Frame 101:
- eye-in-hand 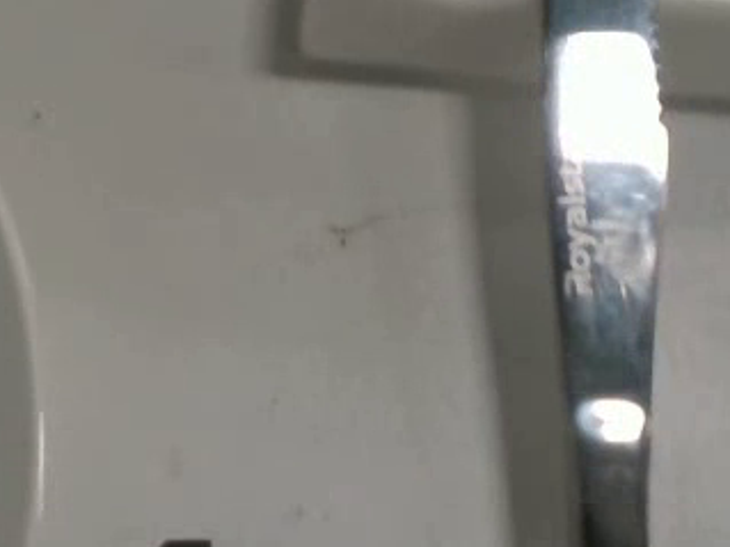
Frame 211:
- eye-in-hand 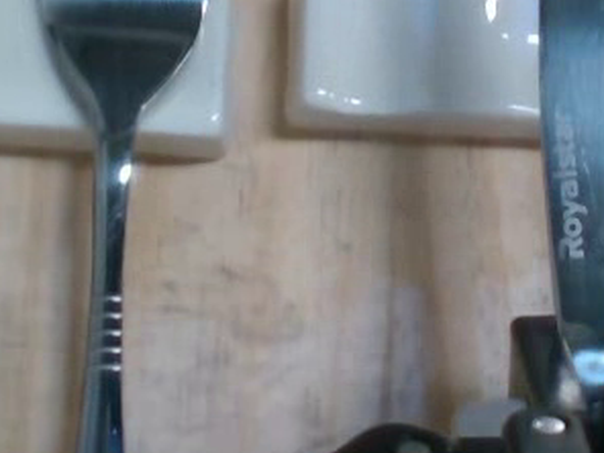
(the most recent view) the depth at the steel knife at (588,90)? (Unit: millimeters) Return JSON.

{"answer_mm": 177}

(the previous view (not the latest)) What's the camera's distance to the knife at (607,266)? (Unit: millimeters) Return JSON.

{"answer_mm": 198}

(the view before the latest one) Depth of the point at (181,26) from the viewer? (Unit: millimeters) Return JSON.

{"answer_mm": 220}

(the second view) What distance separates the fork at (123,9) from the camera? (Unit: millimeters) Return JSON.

{"answer_mm": 238}

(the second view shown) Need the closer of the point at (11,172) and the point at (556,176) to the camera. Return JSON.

{"answer": "point at (556,176)"}

